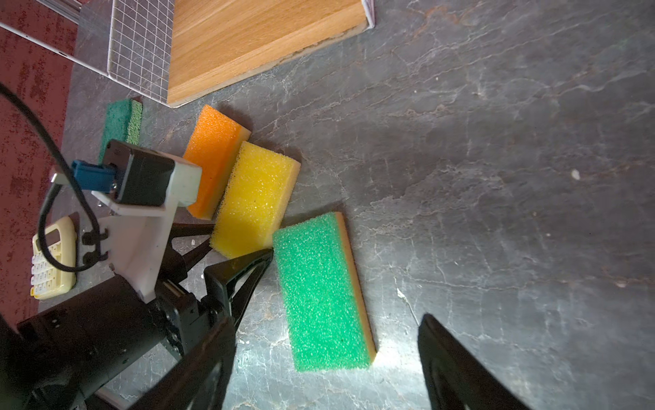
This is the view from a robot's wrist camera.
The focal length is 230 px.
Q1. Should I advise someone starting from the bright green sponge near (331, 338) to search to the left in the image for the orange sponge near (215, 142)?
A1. yes

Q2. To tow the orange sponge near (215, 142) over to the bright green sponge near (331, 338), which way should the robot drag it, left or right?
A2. right

